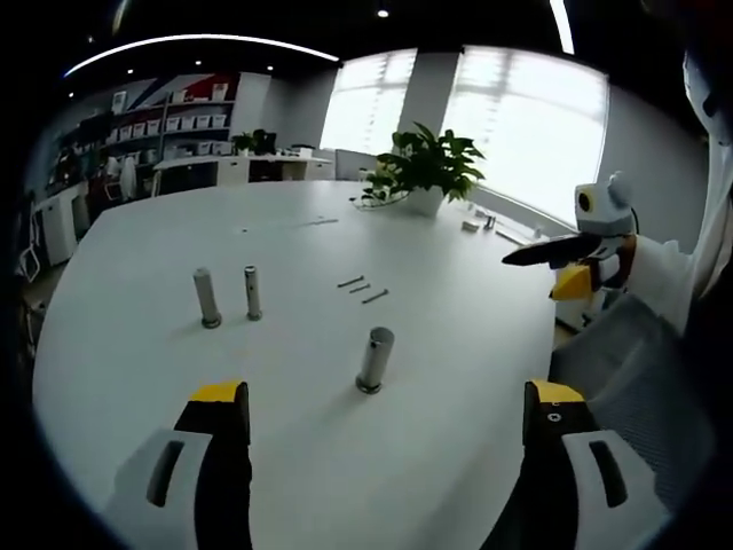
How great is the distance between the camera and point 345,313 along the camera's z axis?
0.301 meters

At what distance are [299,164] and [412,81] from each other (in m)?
1.979

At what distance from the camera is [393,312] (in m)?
0.325

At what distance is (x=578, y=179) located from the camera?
1.609 metres

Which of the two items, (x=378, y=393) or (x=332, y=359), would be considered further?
(x=332, y=359)

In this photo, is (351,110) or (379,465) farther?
(351,110)

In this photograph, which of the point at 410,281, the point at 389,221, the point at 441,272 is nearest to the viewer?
the point at 410,281

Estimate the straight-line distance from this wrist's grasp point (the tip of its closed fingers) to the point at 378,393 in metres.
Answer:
0.103

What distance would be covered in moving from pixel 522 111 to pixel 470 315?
262.8 cm

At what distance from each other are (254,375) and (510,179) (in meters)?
2.644

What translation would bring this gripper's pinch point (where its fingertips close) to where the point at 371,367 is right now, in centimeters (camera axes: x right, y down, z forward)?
(-1.2, 1.4, 7.5)

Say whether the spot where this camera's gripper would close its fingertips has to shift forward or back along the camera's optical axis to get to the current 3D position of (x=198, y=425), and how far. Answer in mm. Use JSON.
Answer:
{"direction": "back", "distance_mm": 60}

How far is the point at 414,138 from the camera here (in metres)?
0.795

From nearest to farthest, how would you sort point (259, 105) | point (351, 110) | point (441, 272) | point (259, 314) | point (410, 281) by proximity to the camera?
point (259, 314) < point (410, 281) < point (441, 272) < point (351, 110) < point (259, 105)

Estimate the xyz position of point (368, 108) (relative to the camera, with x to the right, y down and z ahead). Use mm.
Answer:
(-214, -2636, 3053)

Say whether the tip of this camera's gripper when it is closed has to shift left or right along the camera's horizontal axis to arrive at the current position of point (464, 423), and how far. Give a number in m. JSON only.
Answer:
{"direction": "right", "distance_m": 0.074}

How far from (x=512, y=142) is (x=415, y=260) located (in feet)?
7.804

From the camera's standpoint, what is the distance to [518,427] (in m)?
0.185

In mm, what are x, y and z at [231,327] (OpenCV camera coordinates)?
(-168, 53, 229)

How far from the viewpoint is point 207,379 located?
0.164 m

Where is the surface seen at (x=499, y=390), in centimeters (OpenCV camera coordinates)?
(13.4, 12.6, 23.1)

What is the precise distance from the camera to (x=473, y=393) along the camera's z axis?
22.3 centimetres

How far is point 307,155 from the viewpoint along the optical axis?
3.447 m

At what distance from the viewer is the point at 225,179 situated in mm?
2207

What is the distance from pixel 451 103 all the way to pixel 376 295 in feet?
9.510

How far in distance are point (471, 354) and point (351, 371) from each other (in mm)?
153
